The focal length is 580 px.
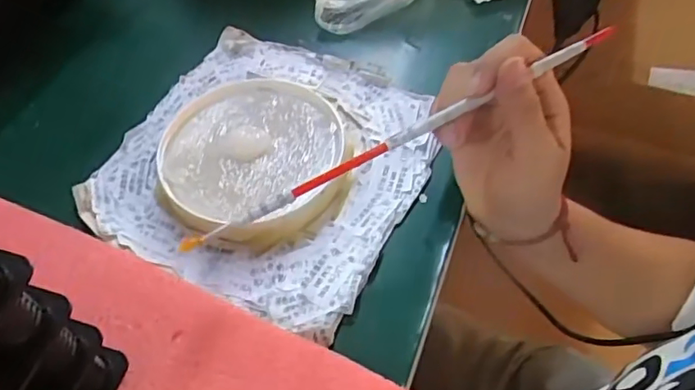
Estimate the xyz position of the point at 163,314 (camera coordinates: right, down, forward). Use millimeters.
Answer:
(-101, 65, 318)

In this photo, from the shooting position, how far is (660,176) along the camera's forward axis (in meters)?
0.917

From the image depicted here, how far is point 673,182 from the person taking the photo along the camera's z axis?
0.918m

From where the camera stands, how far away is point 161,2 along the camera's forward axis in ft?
1.691

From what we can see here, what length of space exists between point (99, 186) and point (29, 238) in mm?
53

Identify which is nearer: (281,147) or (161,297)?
(161,297)

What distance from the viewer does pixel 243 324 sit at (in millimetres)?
312

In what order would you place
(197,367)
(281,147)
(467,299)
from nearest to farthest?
(197,367) → (281,147) → (467,299)

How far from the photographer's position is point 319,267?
1.102 feet

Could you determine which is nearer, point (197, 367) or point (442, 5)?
point (197, 367)

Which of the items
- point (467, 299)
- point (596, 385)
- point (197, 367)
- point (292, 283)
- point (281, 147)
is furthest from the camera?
point (467, 299)

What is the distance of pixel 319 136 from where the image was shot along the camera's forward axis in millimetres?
381

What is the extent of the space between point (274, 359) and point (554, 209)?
17.8 cm

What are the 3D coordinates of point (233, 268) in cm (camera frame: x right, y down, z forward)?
(-6.7, 4.3, 34.0)

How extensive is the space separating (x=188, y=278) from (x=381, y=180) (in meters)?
0.133

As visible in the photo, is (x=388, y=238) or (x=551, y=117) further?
(x=388, y=238)

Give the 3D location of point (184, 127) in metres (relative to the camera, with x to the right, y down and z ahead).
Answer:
(-0.109, -0.045, 0.387)

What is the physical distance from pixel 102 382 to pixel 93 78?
29.5cm

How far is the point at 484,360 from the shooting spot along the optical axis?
0.595m

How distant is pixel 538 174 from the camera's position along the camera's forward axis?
0.320 metres

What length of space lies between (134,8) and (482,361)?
478mm

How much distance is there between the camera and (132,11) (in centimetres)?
51.8
